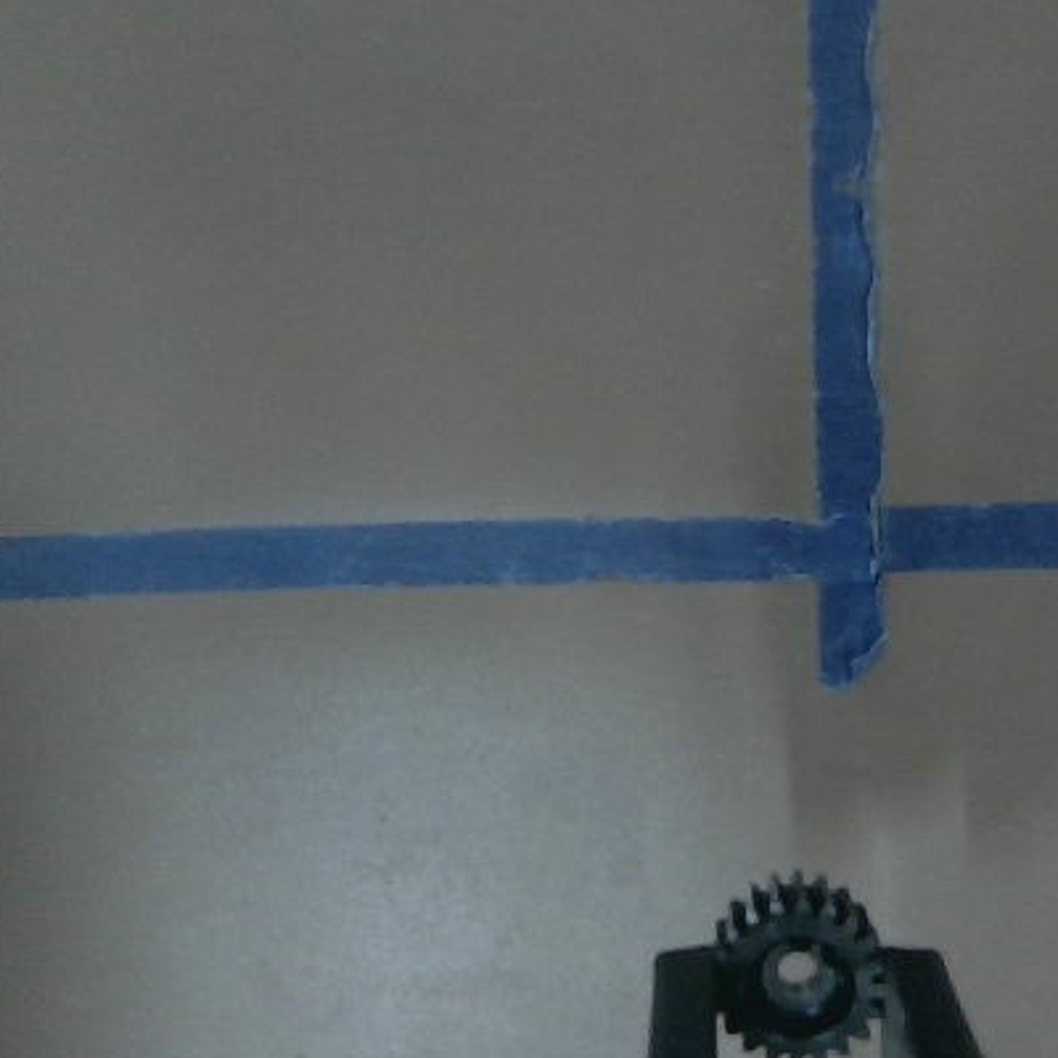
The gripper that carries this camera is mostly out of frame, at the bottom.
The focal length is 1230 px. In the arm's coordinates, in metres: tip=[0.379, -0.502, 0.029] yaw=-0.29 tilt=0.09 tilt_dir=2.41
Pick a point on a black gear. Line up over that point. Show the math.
Black gear: at (802, 982)
Spot straight below the gripper: (796, 1027)
Gap right in the image ~ 0.001 m
Gap up in the image ~ 0.009 m
Image right, in the arm's axes = (cos(yaw), sin(yaw)) = (cos(-0.29), sin(-0.29)) = (0.958, -0.286)
Image up, in the arm's axes = (-sin(yaw), cos(yaw)) = (0.286, 0.958)
Move = gap right * image right + gap up * image up = 0.001 * (0.958, -0.286) + 0.009 * (0.286, 0.958) = (0.004, 0.008) m
Target = tip + move = (0.379, -0.502) + (0.004, 0.008) = (0.383, -0.494) m
Length of the move = sqrt(0.004**2 + 0.008**2) = 0.009 m
Already lined up (within 0.02 m)? 0.009 < 0.02, so yes
